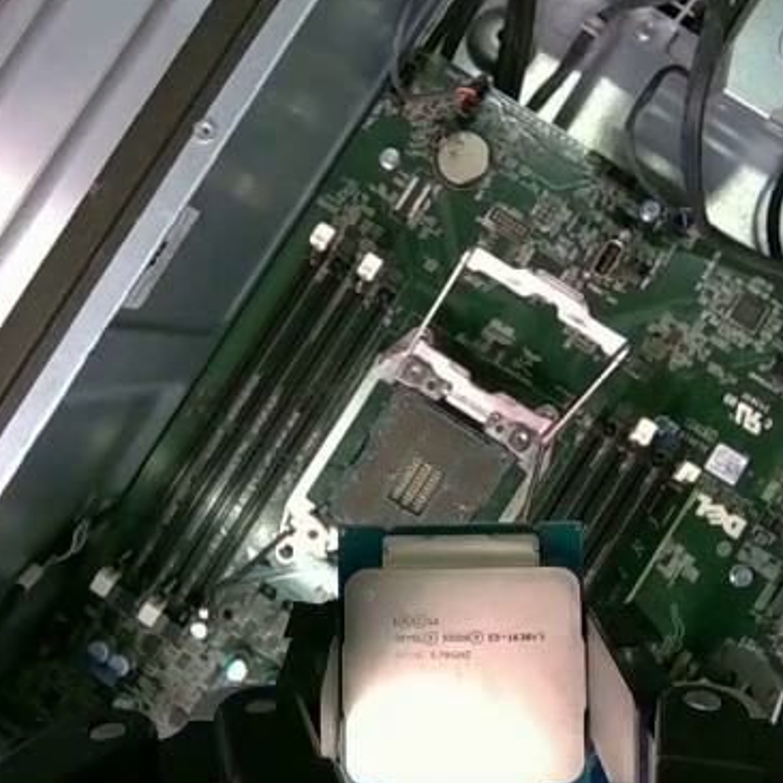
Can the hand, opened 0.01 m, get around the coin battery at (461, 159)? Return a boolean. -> false
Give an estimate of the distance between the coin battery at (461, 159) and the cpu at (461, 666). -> 0.210 m
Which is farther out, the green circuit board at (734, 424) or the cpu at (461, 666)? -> the green circuit board
